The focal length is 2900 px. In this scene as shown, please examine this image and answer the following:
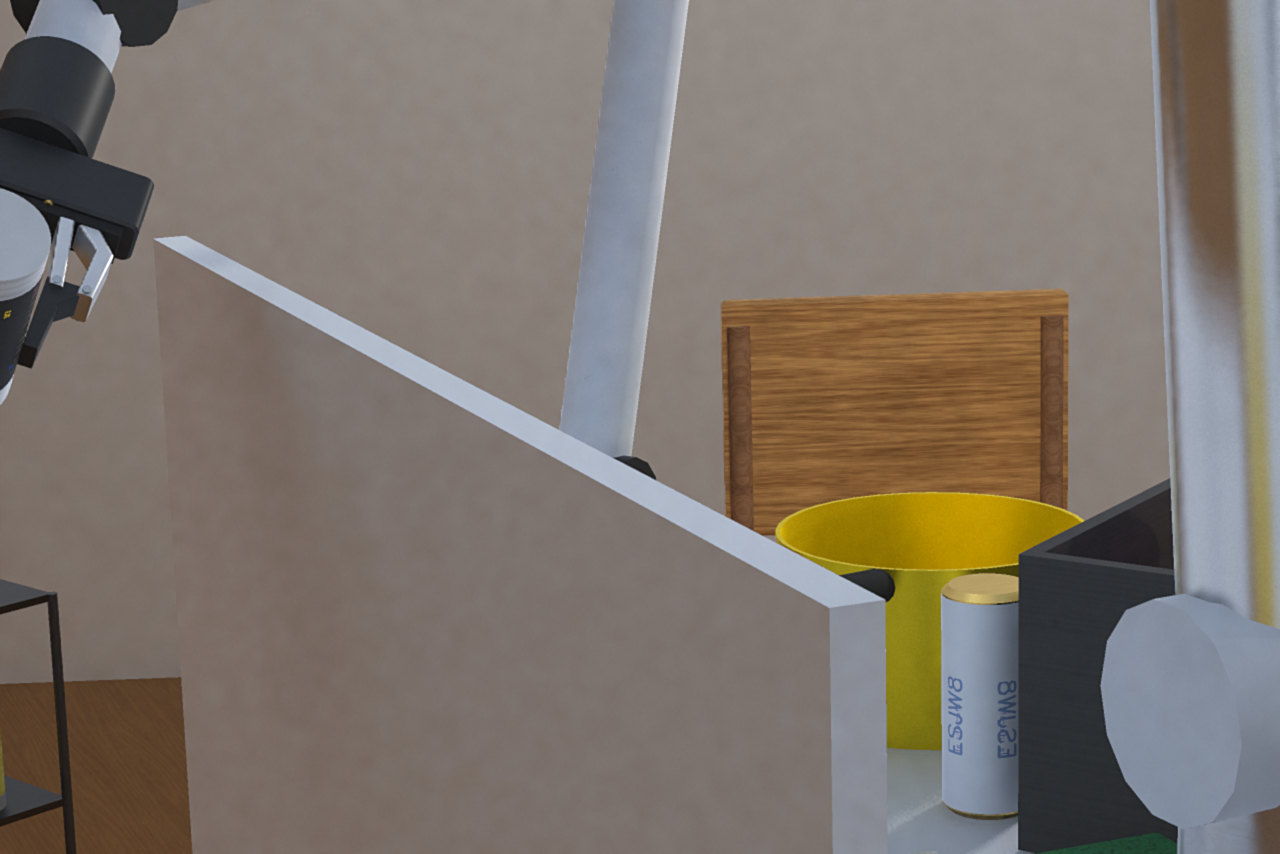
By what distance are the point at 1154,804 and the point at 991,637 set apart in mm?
351

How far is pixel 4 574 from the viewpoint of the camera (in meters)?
4.890

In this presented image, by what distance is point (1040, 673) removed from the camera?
62.29 inches

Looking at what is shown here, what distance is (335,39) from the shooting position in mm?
4720

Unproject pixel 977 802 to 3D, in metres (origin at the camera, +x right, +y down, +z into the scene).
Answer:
(0.193, 0.214, 1.656)

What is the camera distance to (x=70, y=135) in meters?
1.444

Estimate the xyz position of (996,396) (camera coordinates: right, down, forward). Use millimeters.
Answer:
(433, -37, 3525)

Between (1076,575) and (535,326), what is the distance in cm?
331.0

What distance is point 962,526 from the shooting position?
1945 millimetres

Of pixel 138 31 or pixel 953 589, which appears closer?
pixel 138 31

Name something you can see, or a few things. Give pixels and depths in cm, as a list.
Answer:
- can [980, 696]: 164.2 cm

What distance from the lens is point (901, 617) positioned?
176.5cm

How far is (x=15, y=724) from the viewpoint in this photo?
15.452 feet

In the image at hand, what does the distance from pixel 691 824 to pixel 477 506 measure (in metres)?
0.233

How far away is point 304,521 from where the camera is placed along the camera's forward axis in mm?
1498

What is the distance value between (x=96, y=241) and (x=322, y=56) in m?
3.349

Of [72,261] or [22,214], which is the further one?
[72,261]
